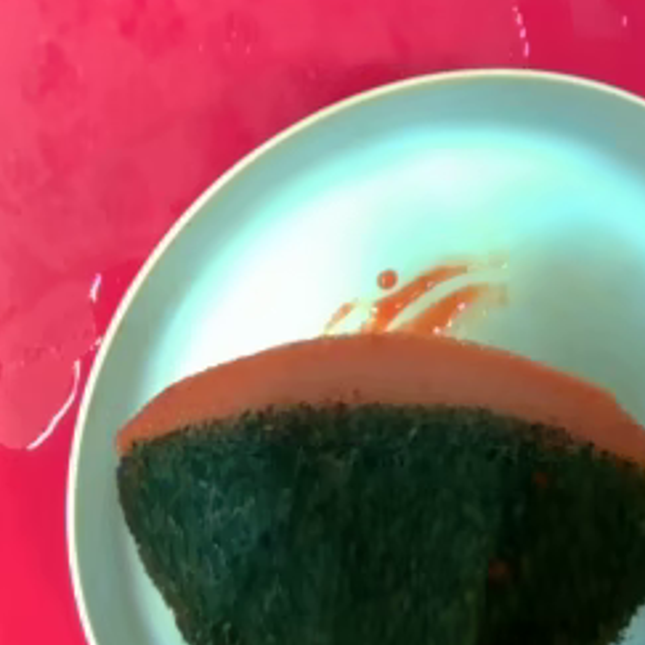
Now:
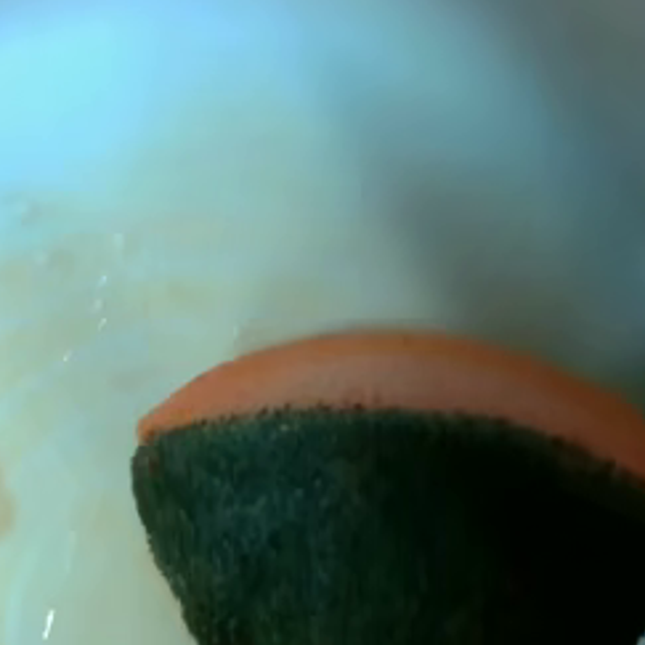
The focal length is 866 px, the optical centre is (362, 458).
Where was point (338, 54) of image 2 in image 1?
[563, 361]
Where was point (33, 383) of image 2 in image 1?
hidden
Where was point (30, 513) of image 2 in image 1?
hidden
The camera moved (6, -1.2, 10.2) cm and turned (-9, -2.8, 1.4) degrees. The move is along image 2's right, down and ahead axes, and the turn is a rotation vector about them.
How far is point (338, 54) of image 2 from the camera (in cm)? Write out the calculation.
Same point in image 1: (563, 361)
Lens distortion: small
Without the rotation = (563, 361) rotated by (9, 2.8, -1.4) degrees = (611, 212)
Parallax in x = 611 − 338 = 273 px
Pixels from centre = 611 − 362 = 249 px
Depth = (focal length × move right − pixels from centre × move ahead) / parallax = (866 × 6 − 249 × 10.2) / 273 = (5196 − 2539.8) / 273 = 2656.2 / 273 = 9.7 cm
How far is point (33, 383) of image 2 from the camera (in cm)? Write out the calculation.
Same point in image 1: hidden, so can't triangulate
Depth by eye ≈ 10.3 cm
